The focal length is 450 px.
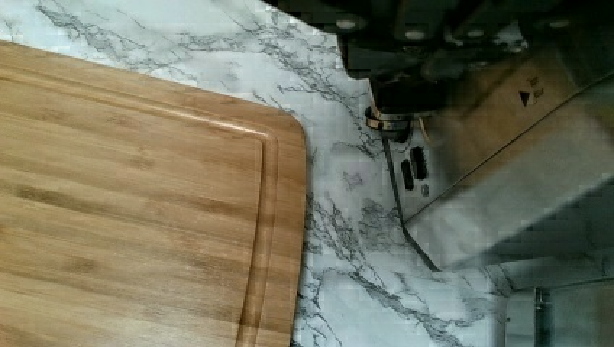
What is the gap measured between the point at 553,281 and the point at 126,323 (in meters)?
0.24

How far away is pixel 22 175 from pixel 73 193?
28mm

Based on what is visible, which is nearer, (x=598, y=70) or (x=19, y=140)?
(x=598, y=70)

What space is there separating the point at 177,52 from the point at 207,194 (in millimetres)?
109

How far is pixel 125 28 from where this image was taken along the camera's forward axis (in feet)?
0.98

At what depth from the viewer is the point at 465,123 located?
6.88 inches

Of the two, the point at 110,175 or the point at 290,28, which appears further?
the point at 290,28

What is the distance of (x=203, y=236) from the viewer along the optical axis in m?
0.24

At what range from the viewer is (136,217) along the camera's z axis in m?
0.23

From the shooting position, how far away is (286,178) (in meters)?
0.26

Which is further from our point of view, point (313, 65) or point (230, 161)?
point (313, 65)

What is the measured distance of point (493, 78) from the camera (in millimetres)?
155

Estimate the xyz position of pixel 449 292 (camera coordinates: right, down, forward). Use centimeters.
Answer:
(7.9, 7.2, 26.2)

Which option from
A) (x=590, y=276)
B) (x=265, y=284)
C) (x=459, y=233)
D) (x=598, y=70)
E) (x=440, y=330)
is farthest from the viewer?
(x=590, y=276)

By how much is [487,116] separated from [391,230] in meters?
0.12

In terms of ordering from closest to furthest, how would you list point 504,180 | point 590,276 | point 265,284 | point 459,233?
1. point 504,180
2. point 459,233
3. point 265,284
4. point 590,276

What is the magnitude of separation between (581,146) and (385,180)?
156 mm

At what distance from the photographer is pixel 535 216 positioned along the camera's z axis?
15.9 cm

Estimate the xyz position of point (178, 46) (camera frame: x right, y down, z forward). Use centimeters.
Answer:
(-9.0, -8.1, 29.8)

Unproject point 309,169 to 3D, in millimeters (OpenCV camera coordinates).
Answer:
(-3, 1, 278)

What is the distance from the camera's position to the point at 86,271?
222mm

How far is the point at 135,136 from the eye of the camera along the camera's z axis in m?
0.25
